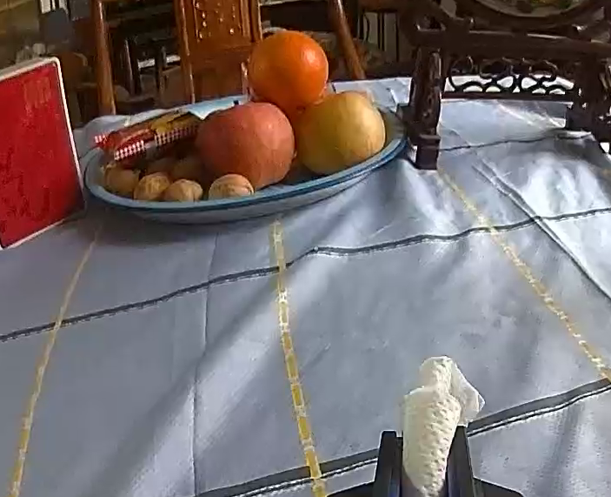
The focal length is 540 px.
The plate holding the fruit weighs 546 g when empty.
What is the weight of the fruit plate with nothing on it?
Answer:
546 g
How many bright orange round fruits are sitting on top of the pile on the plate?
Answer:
There is one bright orange fruit on top.
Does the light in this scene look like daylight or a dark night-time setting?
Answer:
Daylight
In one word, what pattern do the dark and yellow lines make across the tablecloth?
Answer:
Plaid
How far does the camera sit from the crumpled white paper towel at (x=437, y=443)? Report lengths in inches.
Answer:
Approximately 4.1 inches
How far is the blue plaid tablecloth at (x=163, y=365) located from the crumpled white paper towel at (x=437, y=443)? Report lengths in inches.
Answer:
Approximately 8.2 inches
